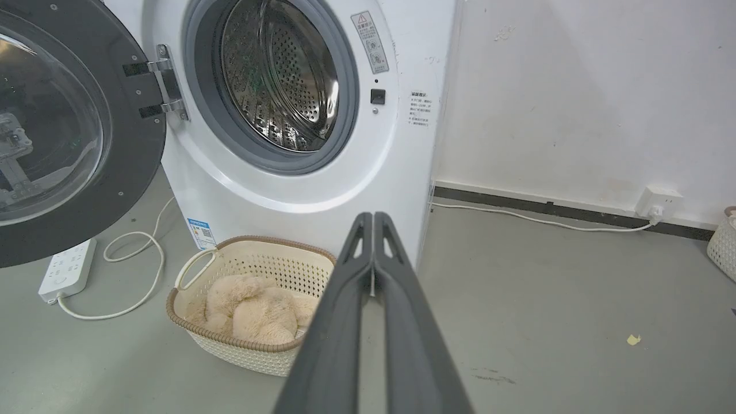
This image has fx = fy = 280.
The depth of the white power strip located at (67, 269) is 74cm.
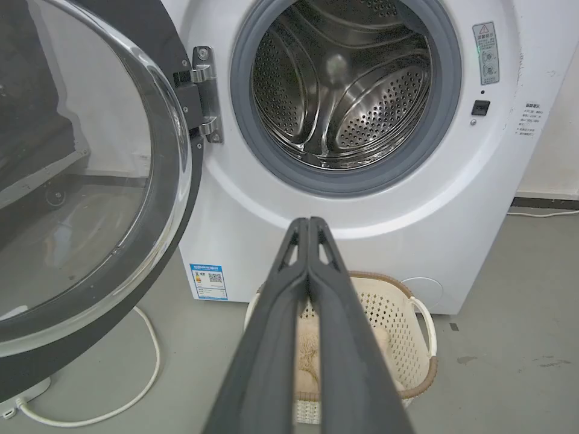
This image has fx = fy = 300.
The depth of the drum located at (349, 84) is 73cm.
